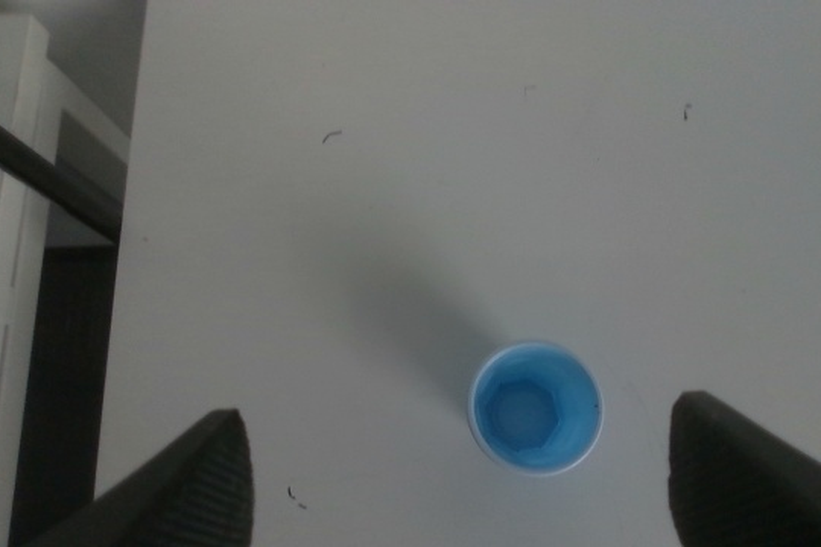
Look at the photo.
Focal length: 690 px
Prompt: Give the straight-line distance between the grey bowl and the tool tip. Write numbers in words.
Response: Grey bowl not visible.

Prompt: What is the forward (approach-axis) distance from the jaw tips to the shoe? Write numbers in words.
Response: Shoe not visible.

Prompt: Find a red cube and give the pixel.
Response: Not in the image.

Prompt: What distance separates the cup from the camera? Write numbers in words.
Response: Four hundred twenty-five millimetres.

